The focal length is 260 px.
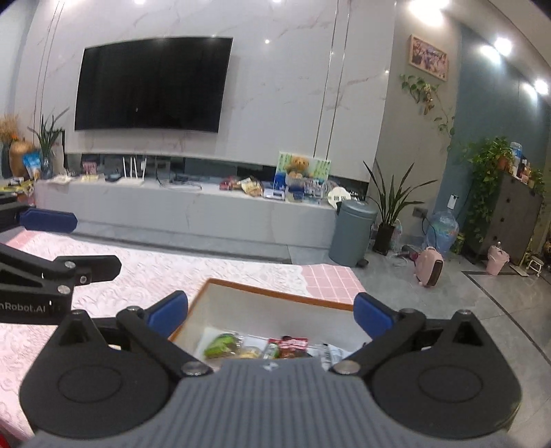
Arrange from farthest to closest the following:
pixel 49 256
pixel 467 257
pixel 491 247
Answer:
pixel 467 257 > pixel 491 247 > pixel 49 256

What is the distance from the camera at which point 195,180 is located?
183.7cm

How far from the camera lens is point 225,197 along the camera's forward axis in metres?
1.627

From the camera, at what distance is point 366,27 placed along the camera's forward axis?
1389 mm

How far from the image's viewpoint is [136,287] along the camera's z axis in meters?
0.513

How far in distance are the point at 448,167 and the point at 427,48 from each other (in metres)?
1.082

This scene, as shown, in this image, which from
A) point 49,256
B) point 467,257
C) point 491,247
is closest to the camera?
point 49,256

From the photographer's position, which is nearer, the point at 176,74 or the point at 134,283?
the point at 134,283

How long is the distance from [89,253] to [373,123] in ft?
6.265

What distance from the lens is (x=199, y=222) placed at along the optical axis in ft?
5.509

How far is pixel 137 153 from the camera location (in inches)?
67.10

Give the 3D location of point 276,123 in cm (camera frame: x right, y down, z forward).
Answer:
(3.1, -76.7, 168.8)

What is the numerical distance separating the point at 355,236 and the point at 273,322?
1.235 meters

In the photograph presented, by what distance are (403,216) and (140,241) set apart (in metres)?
2.059

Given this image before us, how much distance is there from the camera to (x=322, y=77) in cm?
155.8

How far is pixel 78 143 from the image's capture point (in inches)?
63.18

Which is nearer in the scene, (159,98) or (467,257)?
(159,98)

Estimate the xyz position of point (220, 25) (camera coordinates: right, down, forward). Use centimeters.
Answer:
(-36.0, -146.1, 135.2)

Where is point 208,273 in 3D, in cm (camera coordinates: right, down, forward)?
(-15.5, 9.8, 62.3)

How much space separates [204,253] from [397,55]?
80.74 inches

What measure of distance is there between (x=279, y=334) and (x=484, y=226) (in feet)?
7.849

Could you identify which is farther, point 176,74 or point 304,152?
point 304,152

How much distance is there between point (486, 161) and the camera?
1660mm
